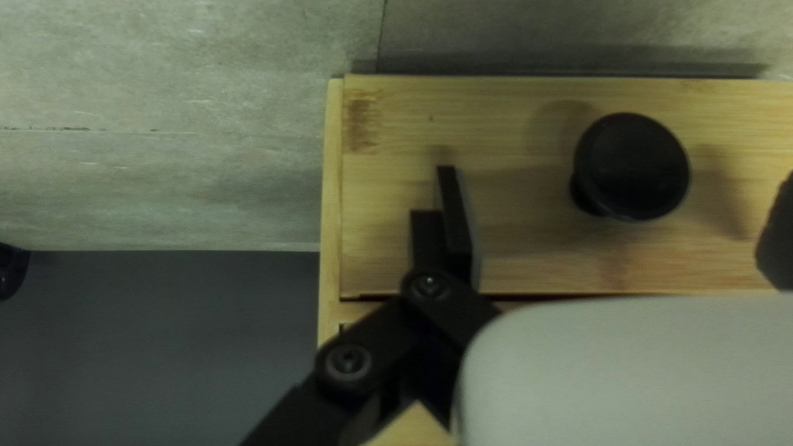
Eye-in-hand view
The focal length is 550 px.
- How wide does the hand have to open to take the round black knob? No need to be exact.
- Approx. 33 mm.
